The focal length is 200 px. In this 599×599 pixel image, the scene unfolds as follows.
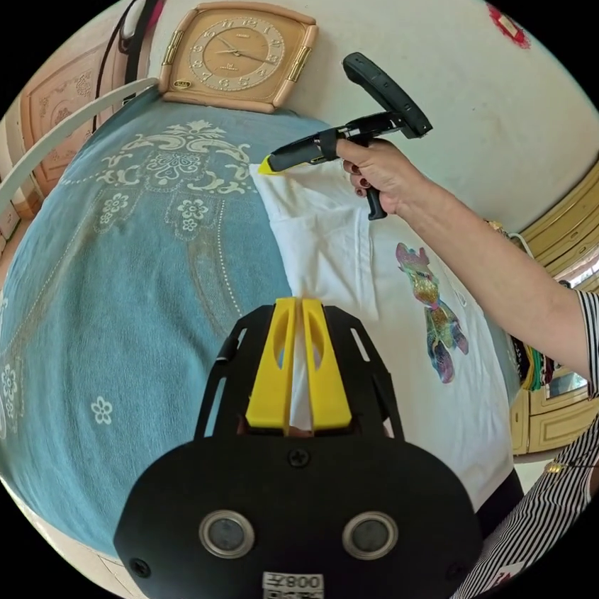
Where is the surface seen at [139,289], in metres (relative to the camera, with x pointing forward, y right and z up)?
(0.227, -0.227, 0.016)

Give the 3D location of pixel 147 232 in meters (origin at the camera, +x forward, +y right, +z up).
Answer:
(0.263, -0.253, 0.113)

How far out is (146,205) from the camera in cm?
28.0

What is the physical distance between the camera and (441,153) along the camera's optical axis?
87.9cm

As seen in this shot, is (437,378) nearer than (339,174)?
Yes

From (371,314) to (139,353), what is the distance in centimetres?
38.0

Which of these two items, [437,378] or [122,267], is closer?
[122,267]

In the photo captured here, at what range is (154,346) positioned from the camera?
20.9 cm

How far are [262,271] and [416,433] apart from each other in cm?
41.3

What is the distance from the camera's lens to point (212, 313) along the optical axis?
0.842ft

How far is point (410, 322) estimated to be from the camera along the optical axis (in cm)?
39.4

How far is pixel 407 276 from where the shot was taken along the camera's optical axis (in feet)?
1.513

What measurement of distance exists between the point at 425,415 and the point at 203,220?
22.27 inches

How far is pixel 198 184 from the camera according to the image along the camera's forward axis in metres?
0.344

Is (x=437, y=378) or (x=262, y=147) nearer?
(x=437, y=378)

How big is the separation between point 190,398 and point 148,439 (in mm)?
81

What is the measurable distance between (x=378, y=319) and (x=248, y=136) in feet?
2.111

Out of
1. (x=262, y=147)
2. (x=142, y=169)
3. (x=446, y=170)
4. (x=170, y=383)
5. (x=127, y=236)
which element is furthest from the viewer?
(x=446, y=170)

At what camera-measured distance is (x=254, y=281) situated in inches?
11.85

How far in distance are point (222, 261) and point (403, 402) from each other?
0.399 metres

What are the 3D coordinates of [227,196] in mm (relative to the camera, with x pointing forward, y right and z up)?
(356, -143, 208)

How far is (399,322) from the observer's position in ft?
1.251

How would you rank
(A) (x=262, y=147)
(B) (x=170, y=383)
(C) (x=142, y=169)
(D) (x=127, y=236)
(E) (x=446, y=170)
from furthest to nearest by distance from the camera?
(E) (x=446, y=170)
(A) (x=262, y=147)
(C) (x=142, y=169)
(D) (x=127, y=236)
(B) (x=170, y=383)
